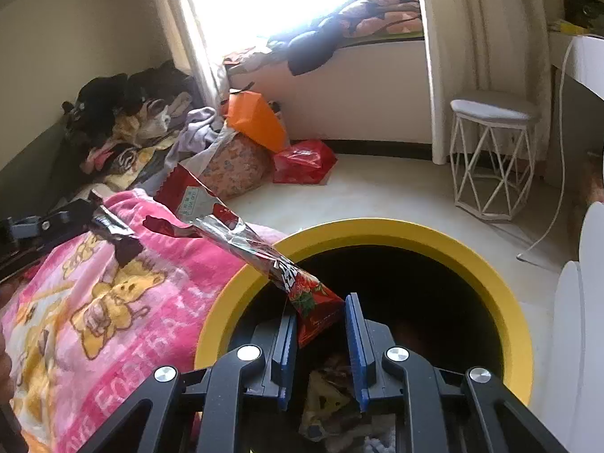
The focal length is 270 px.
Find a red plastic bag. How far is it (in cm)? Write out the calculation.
Location: (306, 162)
Edge pixels: (273, 161), (336, 161)
Size in the image = 336 − 273 = 63 px
Real size ≈ 36.8 cm
Distance from the camera = focal length × real size ÷ size in the image = 270 × 36.8 ÷ 63 = 157.7 cm
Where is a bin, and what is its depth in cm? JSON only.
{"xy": [415, 277], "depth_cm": 26.9}
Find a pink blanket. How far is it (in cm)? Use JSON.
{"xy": [141, 326], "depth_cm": 29.3}
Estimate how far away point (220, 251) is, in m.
0.365
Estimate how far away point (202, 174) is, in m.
1.418
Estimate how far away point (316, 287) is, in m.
0.109
